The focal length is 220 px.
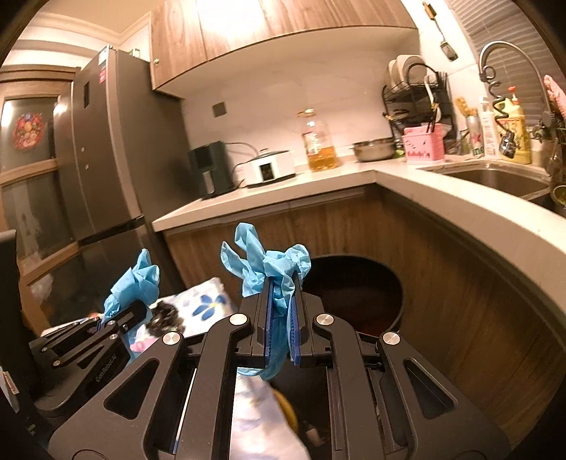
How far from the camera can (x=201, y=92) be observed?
47.37 inches

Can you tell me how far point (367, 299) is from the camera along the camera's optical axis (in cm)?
34.1

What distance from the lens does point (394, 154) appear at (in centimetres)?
98.9

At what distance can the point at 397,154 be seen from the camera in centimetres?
106.4

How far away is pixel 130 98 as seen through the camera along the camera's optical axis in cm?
74.3

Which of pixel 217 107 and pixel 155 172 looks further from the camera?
pixel 217 107

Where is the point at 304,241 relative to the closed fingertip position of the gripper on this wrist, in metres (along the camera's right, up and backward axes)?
(0.095, -0.028, -0.720)

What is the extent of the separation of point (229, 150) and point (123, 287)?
129.3cm

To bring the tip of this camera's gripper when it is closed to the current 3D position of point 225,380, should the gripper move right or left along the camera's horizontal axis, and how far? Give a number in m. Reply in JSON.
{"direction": "left", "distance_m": 0.018}

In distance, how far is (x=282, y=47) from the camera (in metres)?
0.864

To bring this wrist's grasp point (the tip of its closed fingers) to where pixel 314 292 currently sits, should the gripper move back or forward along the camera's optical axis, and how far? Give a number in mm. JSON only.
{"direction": "forward", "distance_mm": 263}

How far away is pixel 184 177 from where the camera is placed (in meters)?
1.226

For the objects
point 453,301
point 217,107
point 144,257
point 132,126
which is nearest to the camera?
point 144,257

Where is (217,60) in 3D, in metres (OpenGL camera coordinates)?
(-0.329, 0.858, -0.846)

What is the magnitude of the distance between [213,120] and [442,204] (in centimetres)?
137.9

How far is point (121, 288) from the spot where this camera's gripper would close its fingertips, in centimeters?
14.0

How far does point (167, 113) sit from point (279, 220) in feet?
3.276

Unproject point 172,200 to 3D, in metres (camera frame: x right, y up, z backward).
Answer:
(-0.594, 0.136, -1.073)

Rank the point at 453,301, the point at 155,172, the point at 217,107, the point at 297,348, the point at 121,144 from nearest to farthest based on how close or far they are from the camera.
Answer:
the point at 297,348, the point at 453,301, the point at 121,144, the point at 155,172, the point at 217,107

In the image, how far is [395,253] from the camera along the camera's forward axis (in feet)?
2.293

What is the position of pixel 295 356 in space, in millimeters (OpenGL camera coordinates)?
(5, -48, -68)

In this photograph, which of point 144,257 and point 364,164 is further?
point 364,164

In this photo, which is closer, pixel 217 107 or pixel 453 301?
pixel 453 301

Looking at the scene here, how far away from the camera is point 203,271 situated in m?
0.962

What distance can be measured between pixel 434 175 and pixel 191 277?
1067 millimetres

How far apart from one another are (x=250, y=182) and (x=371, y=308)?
878 millimetres

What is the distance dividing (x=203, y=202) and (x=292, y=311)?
1051 millimetres
